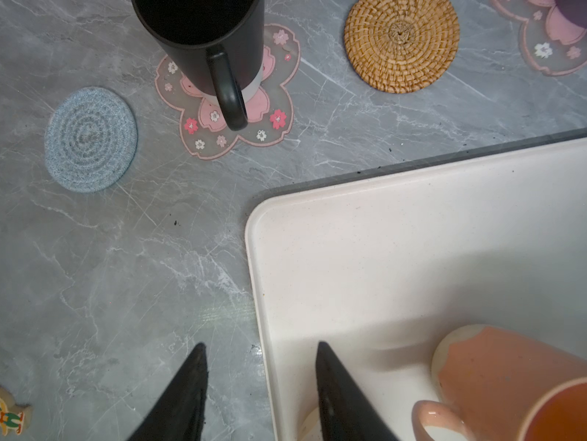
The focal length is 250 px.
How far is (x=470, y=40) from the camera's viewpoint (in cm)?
26.1

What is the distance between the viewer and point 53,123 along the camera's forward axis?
23.5 cm

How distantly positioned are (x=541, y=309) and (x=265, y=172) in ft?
0.904

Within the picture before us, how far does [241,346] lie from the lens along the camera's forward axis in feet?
0.797

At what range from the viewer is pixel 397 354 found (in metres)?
0.247

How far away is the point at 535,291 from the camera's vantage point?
254 mm

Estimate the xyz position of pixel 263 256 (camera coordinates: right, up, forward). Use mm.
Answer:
(-31, -33, 243)

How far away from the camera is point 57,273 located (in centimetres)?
23.6

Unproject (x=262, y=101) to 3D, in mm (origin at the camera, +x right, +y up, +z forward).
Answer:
(-33, 114, 249)

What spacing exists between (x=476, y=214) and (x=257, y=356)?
0.795 ft

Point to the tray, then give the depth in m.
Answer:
(414, 248), 0.250 m

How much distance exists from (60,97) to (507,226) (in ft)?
1.552

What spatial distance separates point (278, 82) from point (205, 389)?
0.251 metres

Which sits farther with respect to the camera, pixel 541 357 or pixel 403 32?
pixel 403 32

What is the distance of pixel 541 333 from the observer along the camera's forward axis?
0.253m

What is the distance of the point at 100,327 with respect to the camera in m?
0.237
